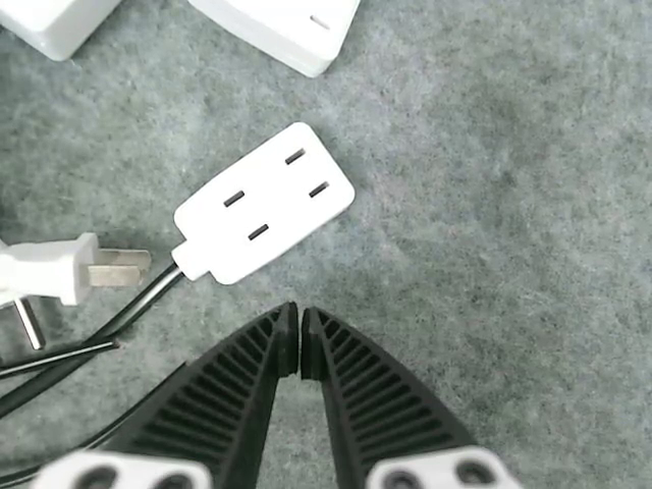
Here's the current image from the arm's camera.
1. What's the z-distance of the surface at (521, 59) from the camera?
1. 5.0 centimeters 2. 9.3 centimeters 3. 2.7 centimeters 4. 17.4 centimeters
4.
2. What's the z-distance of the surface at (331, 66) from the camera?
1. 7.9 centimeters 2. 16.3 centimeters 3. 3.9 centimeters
2.
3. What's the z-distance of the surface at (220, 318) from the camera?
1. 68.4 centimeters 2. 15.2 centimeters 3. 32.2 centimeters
2.
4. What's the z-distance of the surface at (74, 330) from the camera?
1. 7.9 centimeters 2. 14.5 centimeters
2.
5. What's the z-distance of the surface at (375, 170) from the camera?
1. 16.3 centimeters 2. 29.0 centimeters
1.
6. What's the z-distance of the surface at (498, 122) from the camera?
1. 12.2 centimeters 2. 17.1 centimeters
2.
